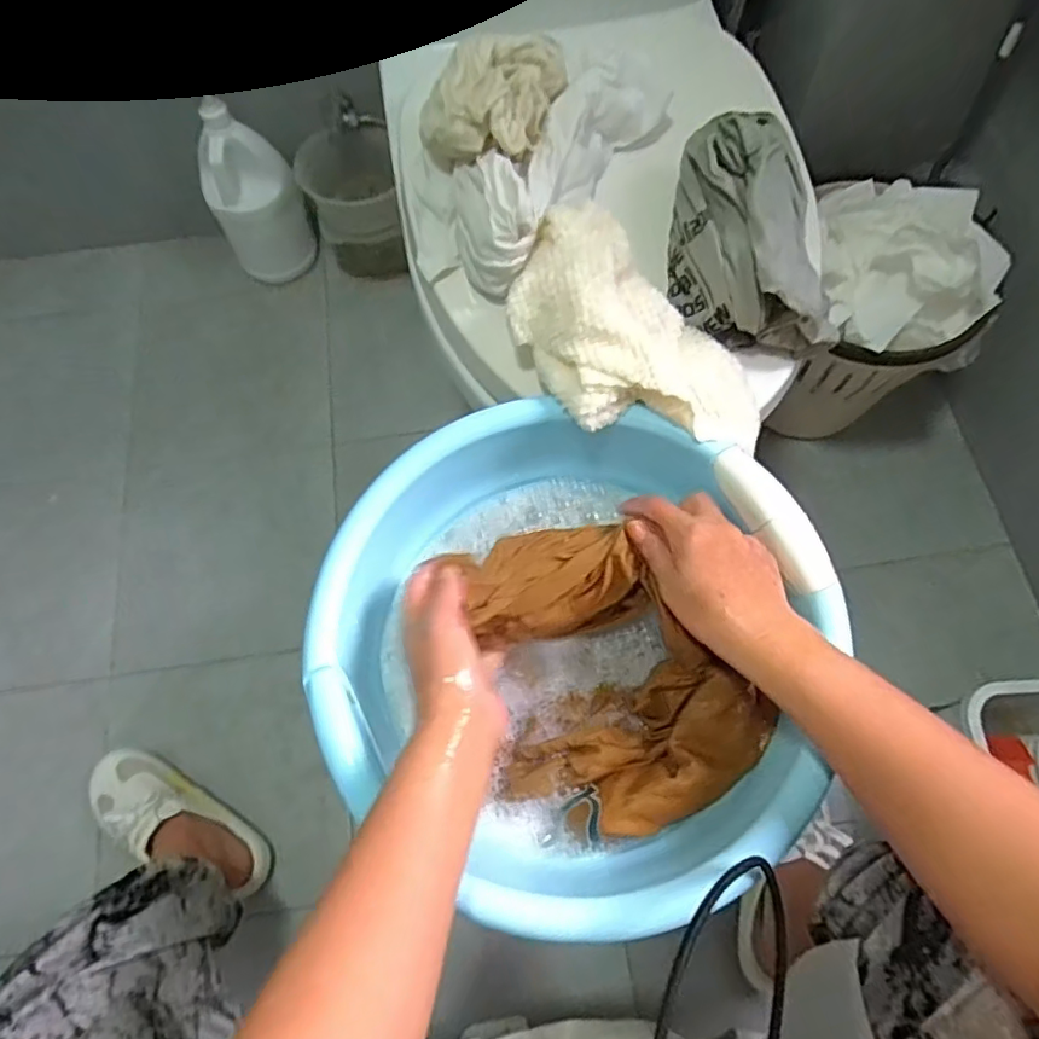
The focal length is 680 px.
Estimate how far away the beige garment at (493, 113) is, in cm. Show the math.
Edge pixels: (430, 91), (563, 91)
Actual size ≈ 10.5 cm
Size in pixels = 563 − 430 = 133 px
Distance from the camera = focal length × actual size ÷ size in pixels = 680 × 10.5 ÷ 133 = 53.7 cm
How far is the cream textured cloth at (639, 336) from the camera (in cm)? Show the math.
Edge pixels: (547, 214), (753, 453)
Actual size ≈ 22.7 cm
Size in pixels = √((753 − 547)² + (453 − 214)²) = 316 px
Distance from the camera = focal length × actual size ÷ size in pixels = 680 × 22.7 ÷ 316 = 48.8 cm
